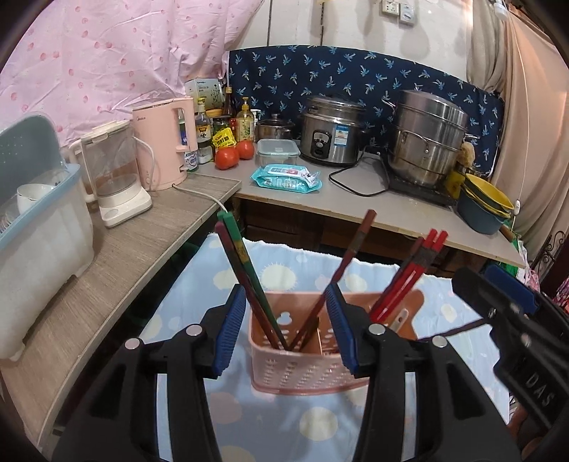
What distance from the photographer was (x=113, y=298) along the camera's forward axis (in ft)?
0.848

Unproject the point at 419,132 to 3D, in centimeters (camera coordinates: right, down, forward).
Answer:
(43.3, -31.7, 55.8)

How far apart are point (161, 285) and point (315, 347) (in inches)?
12.44

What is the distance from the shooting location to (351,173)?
77.8 cm

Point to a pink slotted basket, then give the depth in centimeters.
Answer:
(302, 366), 16.3 centimeters

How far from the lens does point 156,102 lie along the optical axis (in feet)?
1.390

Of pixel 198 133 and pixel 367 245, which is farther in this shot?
pixel 198 133

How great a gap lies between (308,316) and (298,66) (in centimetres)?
106.2

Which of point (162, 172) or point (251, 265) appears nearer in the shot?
point (251, 265)

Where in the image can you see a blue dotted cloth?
[277,419]

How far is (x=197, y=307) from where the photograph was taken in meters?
0.315

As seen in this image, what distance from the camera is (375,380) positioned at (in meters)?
0.051

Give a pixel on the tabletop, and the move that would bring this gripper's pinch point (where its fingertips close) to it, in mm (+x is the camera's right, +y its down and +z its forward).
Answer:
(356, 203), offset (204, -114, 471)

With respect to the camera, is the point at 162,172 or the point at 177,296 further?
the point at 162,172

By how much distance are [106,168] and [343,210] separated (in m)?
0.605

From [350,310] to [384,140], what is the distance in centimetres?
108.5

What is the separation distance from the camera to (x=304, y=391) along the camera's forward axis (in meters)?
0.222

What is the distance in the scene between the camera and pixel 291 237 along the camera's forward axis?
0.787 m

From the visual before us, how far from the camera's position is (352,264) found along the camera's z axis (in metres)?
0.435

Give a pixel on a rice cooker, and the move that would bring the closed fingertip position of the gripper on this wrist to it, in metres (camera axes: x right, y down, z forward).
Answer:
[331,132], offset (0.165, -0.386, 0.580)

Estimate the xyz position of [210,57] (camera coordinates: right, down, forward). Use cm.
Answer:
(-35.1, -82.2, 74.7)
